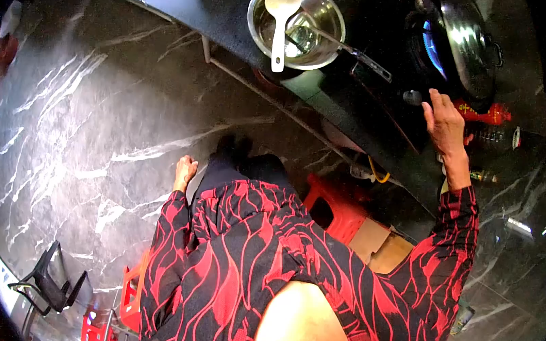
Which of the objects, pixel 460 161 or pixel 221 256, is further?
pixel 460 161

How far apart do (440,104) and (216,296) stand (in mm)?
440

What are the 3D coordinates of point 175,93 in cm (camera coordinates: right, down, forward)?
(-57.1, -43.9, 106.3)

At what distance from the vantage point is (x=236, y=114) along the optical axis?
1.16 m

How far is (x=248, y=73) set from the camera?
1.03 meters

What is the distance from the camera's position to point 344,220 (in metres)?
1.05

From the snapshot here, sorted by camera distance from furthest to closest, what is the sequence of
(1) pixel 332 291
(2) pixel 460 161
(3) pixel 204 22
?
1. (3) pixel 204 22
2. (2) pixel 460 161
3. (1) pixel 332 291

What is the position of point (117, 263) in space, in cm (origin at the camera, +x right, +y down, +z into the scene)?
(-134.7, 82.3, 130.3)

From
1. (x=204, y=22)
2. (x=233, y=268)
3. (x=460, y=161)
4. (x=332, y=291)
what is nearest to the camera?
(x=332, y=291)

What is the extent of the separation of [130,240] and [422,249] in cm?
167.5

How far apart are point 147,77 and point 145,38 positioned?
0.25m

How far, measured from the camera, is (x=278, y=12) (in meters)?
0.34

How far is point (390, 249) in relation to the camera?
959 mm

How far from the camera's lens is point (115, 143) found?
1026 mm

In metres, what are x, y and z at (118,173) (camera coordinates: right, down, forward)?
(-0.975, 0.037, 1.059)

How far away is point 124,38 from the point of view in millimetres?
855

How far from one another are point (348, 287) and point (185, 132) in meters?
1.17

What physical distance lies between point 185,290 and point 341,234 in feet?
3.10

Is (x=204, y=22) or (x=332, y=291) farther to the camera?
(x=204, y=22)

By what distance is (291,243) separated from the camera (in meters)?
0.26

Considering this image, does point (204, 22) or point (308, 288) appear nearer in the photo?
point (308, 288)

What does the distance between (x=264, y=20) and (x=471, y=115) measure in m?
0.89

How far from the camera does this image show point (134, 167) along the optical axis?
3.582ft
